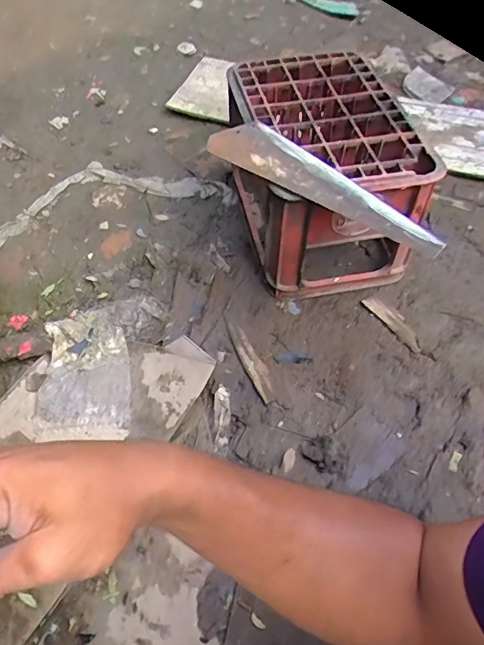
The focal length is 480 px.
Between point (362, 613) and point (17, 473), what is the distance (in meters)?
0.244

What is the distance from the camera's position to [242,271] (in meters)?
0.938

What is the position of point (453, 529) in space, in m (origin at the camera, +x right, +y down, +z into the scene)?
(0.155, 0.152, 0.352)

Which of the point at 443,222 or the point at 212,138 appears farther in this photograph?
the point at 443,222

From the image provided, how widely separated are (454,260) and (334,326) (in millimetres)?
284

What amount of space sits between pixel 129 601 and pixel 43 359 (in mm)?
404

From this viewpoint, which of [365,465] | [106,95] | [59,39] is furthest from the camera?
[59,39]

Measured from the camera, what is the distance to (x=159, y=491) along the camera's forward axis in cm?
28.5

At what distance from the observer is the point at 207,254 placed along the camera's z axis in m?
0.973

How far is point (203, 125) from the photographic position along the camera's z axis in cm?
118.9

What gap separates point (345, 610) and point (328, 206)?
0.514 meters

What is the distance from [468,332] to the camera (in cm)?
84.2

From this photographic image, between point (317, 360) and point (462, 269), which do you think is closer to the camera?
point (317, 360)

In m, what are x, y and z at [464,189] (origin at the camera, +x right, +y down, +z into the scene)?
(0.482, -0.288, 1.039)

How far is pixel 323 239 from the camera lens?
2.642ft

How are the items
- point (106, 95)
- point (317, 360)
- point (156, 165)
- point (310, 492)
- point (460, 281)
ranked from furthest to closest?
point (106, 95) → point (156, 165) → point (460, 281) → point (317, 360) → point (310, 492)

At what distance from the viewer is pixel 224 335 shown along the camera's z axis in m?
0.855

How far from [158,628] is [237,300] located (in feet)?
1.724

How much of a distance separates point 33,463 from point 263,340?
0.603 meters

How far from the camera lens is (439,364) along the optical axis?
804 millimetres

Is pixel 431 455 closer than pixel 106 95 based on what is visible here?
Yes

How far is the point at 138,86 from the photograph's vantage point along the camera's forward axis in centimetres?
132.2

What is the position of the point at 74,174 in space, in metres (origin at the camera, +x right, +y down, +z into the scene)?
(-0.380, -0.336, 1.090)
